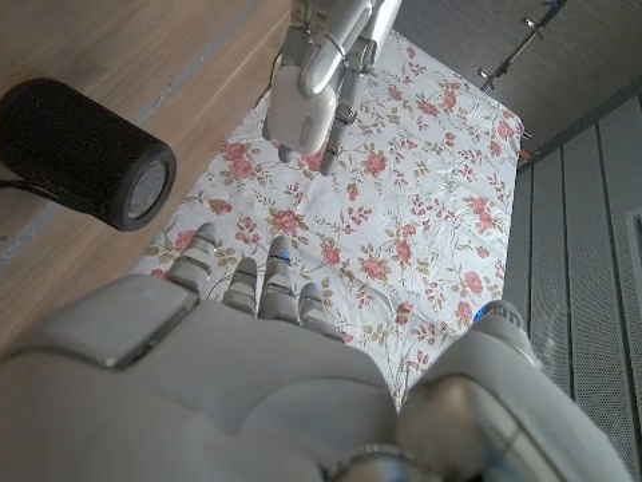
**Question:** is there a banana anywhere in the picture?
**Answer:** no, there isn't one.

**Question:** From this vantage point, how far off is point column 66, row 279? Tell me briefly.
**Answer:** Looks like 369 millimeters.

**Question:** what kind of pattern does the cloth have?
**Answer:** it has a floral print with pinkish-red flowers and leaves on white.

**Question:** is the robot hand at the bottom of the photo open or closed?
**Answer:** it looks open, with its fingers stretched out.

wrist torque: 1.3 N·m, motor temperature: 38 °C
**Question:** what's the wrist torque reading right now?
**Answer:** the wrist torque is 1.3 N·m.

